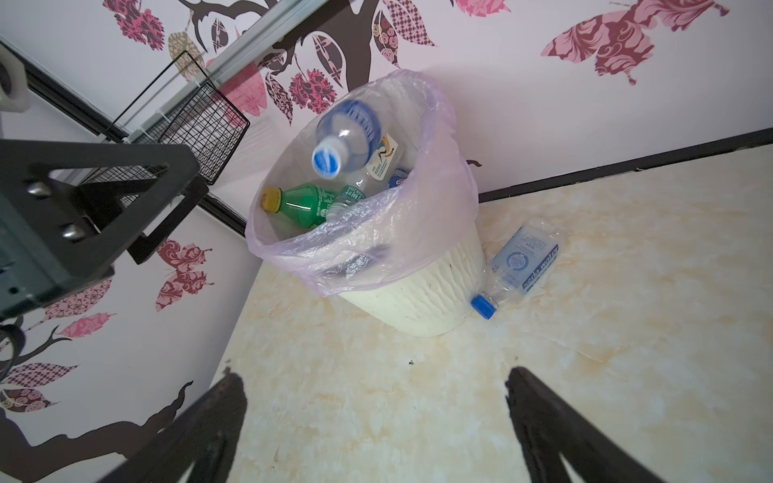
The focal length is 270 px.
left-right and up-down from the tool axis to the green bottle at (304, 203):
95 millimeters to the left, 54 millimeters down.
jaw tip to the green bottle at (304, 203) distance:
314 millimeters.
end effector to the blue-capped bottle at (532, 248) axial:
271 millimeters.
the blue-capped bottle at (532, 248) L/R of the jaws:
Right.
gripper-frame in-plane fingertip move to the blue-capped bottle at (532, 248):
230 millimeters to the right, 111 millimeters down.
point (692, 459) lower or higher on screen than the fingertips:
Lower.
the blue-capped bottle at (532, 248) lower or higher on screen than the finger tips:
Higher.
